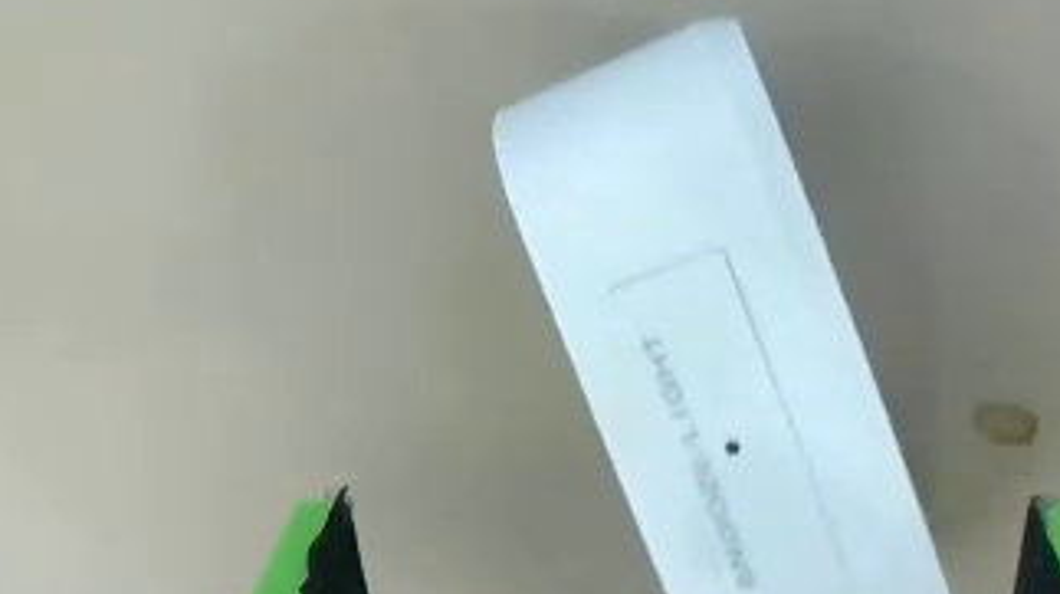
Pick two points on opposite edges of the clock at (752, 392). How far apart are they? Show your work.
Actual size ~ 4.7 cm
Opposite edges: (604, 449), (865, 350)
Size in pixels = sqrt((865 - 604)**2 + (449 - 350)**2) = 279 px
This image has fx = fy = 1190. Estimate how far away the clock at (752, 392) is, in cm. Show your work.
Distance = focal length * actual size / size in pixels = 1190 * 4.7 / 279 = 20.0 cm
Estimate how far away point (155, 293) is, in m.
0.276
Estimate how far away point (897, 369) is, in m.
0.264
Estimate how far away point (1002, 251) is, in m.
0.260
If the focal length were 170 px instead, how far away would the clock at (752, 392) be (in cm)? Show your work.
Distance = focal length * actual size / size in pixels = 170 * 4.7 / 279 = 2.9 cm
